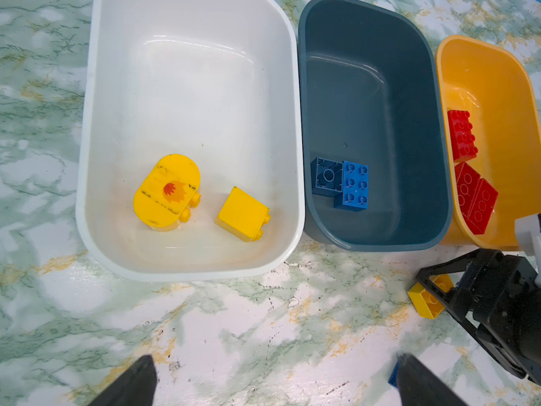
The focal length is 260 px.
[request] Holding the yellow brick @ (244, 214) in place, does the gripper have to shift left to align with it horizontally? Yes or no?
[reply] yes
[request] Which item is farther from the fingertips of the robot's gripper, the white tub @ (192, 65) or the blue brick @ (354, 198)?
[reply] the white tub
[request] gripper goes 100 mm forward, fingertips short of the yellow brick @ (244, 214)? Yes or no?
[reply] yes
